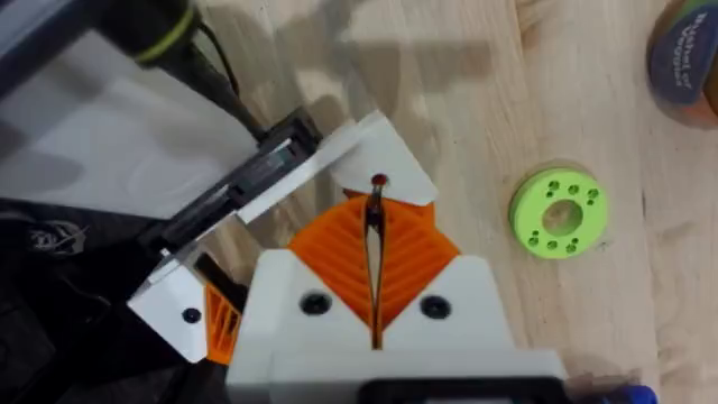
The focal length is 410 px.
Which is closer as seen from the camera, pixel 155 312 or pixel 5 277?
pixel 155 312

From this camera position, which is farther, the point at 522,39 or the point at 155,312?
the point at 522,39

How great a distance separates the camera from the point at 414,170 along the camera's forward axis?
208 mm

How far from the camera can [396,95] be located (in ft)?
1.186

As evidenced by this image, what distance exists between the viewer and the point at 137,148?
0.140m

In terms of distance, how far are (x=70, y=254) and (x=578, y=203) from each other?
129.0cm

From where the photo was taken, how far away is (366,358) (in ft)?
0.326

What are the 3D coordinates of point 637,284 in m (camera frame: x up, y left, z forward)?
(-0.091, -0.283, 0.424)

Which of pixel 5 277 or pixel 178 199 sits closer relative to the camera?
pixel 178 199

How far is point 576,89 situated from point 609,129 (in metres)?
0.051

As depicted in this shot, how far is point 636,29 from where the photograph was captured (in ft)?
1.145

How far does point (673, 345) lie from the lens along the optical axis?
17.58 inches

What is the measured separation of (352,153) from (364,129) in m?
0.013

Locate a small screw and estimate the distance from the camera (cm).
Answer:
(379,183), 20.9 cm

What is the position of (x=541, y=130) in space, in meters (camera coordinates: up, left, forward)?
(0.060, -0.161, 0.374)

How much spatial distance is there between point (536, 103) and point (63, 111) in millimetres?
353

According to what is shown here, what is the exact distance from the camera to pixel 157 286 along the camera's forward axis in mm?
215

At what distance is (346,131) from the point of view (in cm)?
19.1
